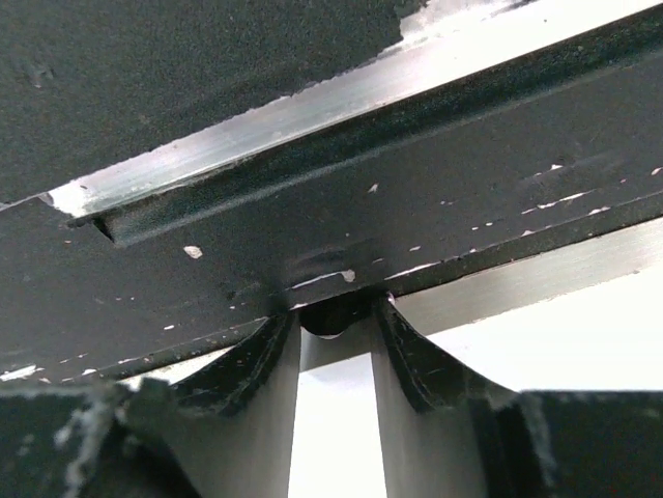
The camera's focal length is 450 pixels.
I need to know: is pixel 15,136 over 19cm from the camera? no
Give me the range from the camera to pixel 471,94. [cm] 8.7cm
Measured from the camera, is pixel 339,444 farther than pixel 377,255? yes
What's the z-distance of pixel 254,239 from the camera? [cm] 10.3cm
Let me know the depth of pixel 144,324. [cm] 11.9cm
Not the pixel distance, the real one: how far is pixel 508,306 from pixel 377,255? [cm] 5.6cm
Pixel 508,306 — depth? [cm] 14.1cm
